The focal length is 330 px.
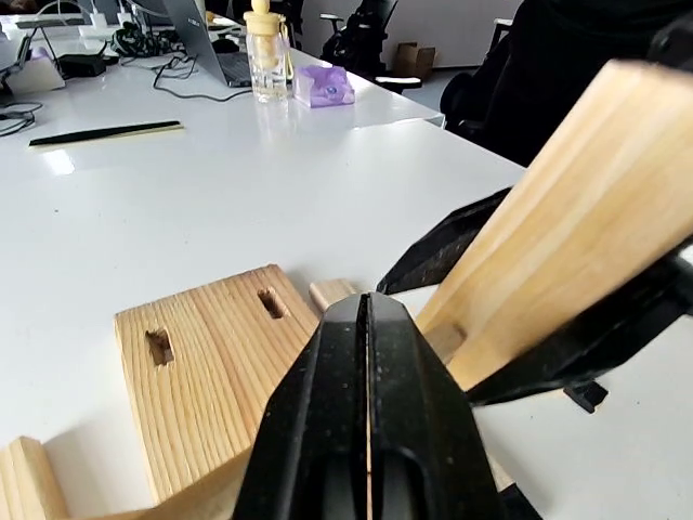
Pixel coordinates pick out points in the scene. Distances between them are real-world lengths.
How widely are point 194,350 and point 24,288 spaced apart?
19.7cm

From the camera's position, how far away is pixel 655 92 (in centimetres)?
6.9

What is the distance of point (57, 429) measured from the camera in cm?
21.4

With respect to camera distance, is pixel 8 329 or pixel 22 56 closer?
pixel 8 329

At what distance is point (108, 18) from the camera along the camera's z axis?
1.06 meters

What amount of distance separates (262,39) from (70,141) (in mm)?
401

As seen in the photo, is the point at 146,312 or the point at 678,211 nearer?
the point at 678,211

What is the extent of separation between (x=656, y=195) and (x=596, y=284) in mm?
26

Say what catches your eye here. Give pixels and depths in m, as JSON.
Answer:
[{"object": "flat wooden seat board", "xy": [217, 346], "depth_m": 0.243}]

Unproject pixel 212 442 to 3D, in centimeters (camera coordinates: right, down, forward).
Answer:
(-8.7, 9.7, 19.8)

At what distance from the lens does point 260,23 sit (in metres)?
0.64

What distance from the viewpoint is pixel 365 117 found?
71.8 centimetres

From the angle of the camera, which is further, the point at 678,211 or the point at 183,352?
the point at 183,352

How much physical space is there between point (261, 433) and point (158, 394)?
0.647ft

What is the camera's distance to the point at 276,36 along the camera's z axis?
668 mm

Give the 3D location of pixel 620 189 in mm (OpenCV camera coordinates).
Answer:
(62, -22, 78)

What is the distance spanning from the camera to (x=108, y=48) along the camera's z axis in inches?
35.94

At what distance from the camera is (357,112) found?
0.74m
